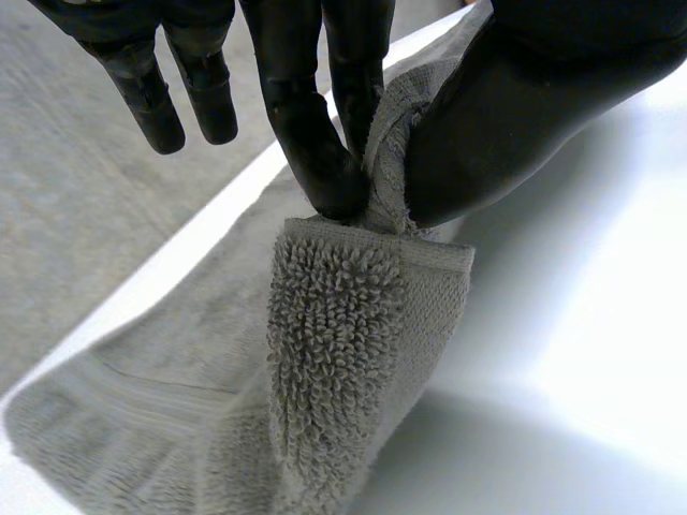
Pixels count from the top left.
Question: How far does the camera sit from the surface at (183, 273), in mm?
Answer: 497 millimetres

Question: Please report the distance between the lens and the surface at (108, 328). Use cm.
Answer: 49.2 centimetres

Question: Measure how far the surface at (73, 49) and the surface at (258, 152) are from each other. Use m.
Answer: 0.310 metres

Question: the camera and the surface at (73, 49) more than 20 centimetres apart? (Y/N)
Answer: Y

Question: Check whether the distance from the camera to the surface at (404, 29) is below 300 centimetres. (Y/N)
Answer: Y

